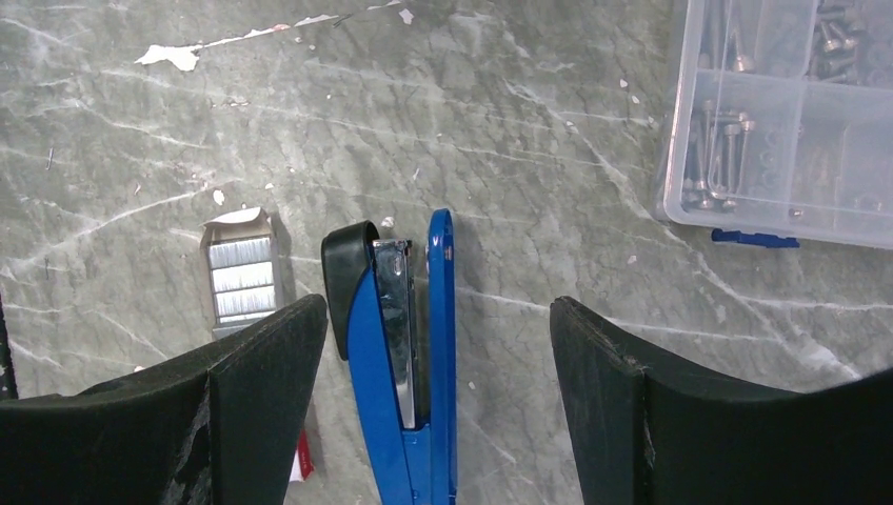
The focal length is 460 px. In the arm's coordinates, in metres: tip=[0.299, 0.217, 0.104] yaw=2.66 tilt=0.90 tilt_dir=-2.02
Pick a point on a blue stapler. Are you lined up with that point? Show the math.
Blue stapler: pixel (401, 368)
Spot straight below the gripper: (448, 294)
Gap right in the image ≈ -0.024 m
Gap up in the image ≈ -0.036 m
Image right, in the arm's axes = (cos(yaw), sin(yaw)) = (cos(2.66), sin(2.66)) = (-0.886, 0.463)
Image up, in the arm's axes = (-sin(yaw), cos(yaw)) = (-0.463, -0.886)
Move = gap right * image right + gap up * image up = -0.024 * (-0.886, 0.463) + (-0.036) * (-0.463, -0.886) = (0.038, 0.021) m
New position = tip + move = (0.299, 0.217) + (0.038, 0.021) = (0.337, 0.238) m
Distance to move = sqrt(0.038^2 + 0.021^2) = 0.043 m
Lined up (within 0.02 m)? 0.043 >= 0.02, so no
